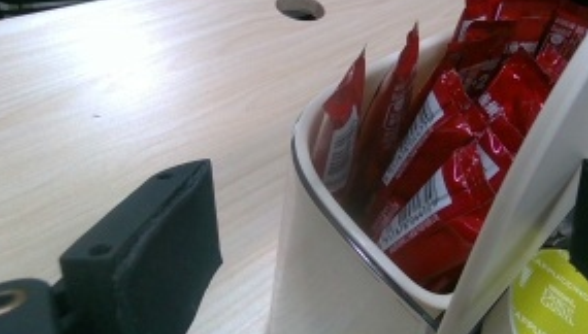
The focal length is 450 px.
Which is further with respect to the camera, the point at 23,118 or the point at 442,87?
the point at 23,118

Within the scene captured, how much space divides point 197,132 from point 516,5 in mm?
215

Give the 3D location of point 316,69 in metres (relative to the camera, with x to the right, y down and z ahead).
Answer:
(0.020, -0.083, 0.380)

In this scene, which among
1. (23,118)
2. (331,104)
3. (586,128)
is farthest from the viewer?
(23,118)

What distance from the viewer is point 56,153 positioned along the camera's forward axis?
286 mm

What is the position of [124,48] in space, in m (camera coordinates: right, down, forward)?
(-0.130, -0.092, 0.362)

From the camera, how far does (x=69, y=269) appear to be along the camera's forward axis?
2.57 inches

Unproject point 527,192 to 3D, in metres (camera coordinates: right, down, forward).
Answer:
(0.034, 0.004, 0.062)

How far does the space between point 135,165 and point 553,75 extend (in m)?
0.236

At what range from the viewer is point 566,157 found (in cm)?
6.7

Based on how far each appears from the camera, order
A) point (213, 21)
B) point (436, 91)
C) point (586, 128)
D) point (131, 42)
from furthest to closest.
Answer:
1. point (213, 21)
2. point (131, 42)
3. point (436, 91)
4. point (586, 128)

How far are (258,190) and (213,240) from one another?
19.0cm

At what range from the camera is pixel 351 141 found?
126 mm

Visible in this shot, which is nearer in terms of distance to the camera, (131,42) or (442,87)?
(442,87)

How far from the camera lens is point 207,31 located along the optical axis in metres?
0.393

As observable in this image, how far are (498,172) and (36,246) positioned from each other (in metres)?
0.229

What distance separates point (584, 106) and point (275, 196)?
0.768 feet

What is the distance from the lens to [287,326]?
0.605 ft

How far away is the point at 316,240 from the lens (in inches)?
4.95

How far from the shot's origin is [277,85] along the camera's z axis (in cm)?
35.9

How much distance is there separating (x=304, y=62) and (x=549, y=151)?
33.7 centimetres

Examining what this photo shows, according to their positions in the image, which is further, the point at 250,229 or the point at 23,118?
the point at 23,118

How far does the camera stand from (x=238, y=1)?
43.5 cm
